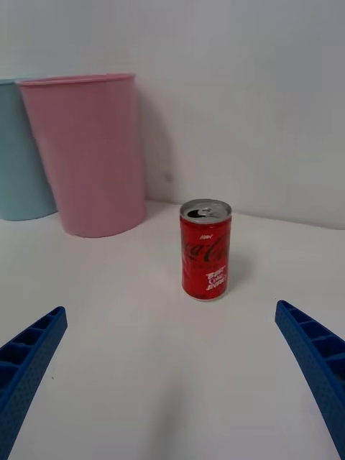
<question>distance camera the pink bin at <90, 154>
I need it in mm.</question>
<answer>379</answer>
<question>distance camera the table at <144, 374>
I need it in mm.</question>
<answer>242</answer>
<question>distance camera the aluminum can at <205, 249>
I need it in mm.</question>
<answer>278</answer>
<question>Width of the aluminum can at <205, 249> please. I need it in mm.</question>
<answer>49</answer>
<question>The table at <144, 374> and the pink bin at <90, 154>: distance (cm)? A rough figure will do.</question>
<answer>28</answer>
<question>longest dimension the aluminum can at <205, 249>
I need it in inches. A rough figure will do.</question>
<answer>4</answer>
